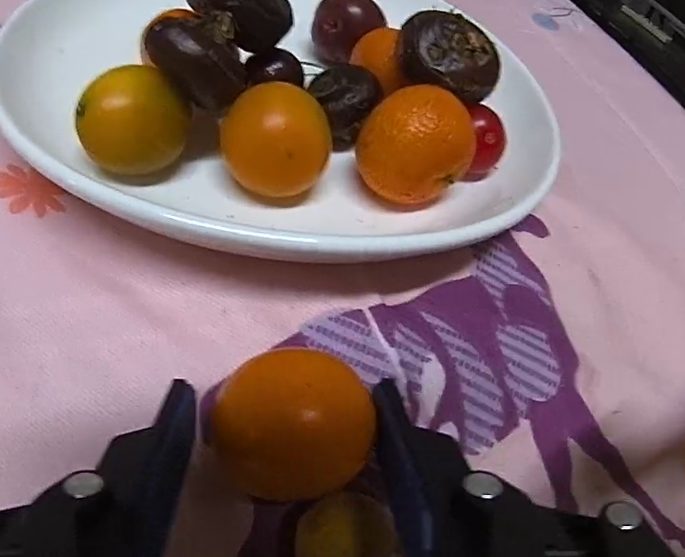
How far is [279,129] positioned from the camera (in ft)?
0.472

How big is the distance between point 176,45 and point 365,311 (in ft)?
0.329

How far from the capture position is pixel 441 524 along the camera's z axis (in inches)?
2.90

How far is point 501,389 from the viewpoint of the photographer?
0.490ft

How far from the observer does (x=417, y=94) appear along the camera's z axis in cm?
15.3

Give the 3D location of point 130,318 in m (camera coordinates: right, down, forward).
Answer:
(-0.061, 0.012, 0.131)

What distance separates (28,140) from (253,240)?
0.246 ft

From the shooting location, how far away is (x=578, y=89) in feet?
0.982

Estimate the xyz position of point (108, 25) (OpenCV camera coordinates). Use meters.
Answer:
(-0.115, -0.130, 0.203)

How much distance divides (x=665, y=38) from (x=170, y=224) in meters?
1.219

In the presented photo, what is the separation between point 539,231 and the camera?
0.653ft

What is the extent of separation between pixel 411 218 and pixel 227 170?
6.8cm

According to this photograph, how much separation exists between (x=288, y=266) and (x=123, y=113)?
71 mm

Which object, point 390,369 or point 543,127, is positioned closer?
point 390,369

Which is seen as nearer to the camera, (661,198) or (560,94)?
(661,198)

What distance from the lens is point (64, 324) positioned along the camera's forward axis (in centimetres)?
12.4

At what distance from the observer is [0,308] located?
12.0cm

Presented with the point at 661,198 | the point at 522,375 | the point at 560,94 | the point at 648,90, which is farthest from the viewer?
the point at 648,90

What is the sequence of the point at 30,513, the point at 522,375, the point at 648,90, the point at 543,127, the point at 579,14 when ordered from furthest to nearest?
the point at 579,14 > the point at 648,90 > the point at 543,127 > the point at 522,375 > the point at 30,513

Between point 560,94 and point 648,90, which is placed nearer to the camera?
point 560,94

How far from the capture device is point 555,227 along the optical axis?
204mm

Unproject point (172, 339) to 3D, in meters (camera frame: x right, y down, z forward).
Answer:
(-0.048, 0.017, 0.132)

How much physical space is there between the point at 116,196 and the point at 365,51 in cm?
12.4
